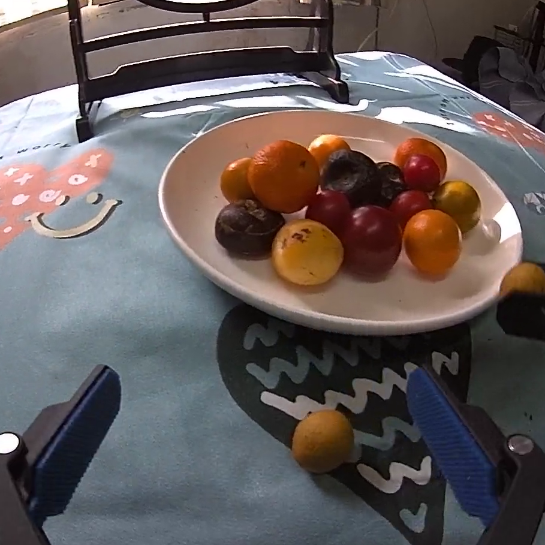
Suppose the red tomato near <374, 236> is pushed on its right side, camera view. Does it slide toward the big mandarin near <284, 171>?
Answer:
yes
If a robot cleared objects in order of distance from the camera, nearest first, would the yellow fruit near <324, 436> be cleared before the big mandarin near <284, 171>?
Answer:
yes
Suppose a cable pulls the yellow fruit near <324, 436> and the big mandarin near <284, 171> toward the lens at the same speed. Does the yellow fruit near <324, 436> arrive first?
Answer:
yes
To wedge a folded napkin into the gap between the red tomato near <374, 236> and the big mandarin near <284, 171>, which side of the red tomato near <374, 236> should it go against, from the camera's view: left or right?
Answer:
left
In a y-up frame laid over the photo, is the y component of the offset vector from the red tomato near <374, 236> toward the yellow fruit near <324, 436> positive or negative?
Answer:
negative
